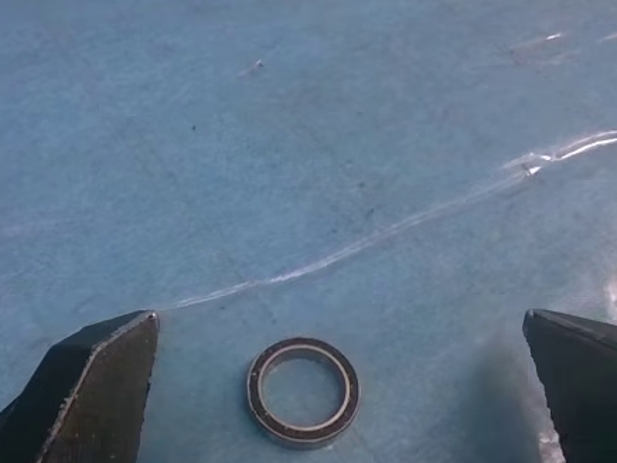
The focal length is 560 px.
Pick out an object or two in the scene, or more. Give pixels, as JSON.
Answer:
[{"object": "small dark-rimmed metal ring", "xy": [303, 392]}]

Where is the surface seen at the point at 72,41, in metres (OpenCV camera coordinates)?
(-0.069, -0.056, 0.164)

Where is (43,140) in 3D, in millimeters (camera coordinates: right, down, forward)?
(-66, -23, 137)

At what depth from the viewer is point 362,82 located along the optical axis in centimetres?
16.2

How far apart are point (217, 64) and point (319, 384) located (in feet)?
0.332

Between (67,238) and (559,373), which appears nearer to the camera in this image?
(559,373)

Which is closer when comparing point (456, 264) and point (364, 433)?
point (364, 433)

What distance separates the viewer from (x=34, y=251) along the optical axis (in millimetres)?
116

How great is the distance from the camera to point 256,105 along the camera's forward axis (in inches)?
5.98

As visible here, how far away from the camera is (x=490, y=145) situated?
0.491 ft

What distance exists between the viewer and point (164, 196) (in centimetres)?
12.9

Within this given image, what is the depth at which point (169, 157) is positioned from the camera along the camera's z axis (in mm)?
137

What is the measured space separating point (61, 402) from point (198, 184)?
0.251 feet

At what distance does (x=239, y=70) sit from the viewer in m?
0.161

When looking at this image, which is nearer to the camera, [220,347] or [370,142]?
[220,347]

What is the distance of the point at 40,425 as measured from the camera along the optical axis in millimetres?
59

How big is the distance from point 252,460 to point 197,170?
71mm

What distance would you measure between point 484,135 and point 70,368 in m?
0.122
